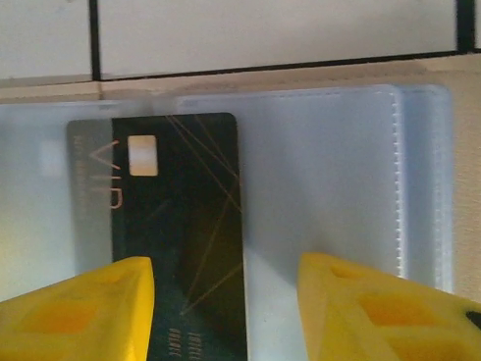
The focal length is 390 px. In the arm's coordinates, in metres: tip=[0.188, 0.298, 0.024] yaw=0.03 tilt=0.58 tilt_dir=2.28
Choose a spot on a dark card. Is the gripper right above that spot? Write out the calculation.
Dark card: pixel (178, 216)
Where the gripper would land: (232, 269)
Error right in the picture ≈ -0.015 m
Error up in the picture ≈ 0.013 m
Picture right, in the arm's axes = (cos(yaw), sin(yaw)) = (cos(0.03), sin(0.03)) = (1.000, 0.030)
Picture up, in the arm's axes = (-sin(yaw), cos(yaw)) = (-0.030, 1.000)
Move = error right · picture right + error up · picture up = -0.015 · (1.000, 0.030) + 0.013 · (-0.030, 1.000) = (-0.015, 0.013) m
New position = tip + move = (0.188, 0.298) + (-0.015, 0.013) = (0.173, 0.311) m
Length of the move = √((-0.015)² + 0.013²) = 0.01985 m
Lined up (within 0.02 m)? 0.01985 < 0.02, so yes
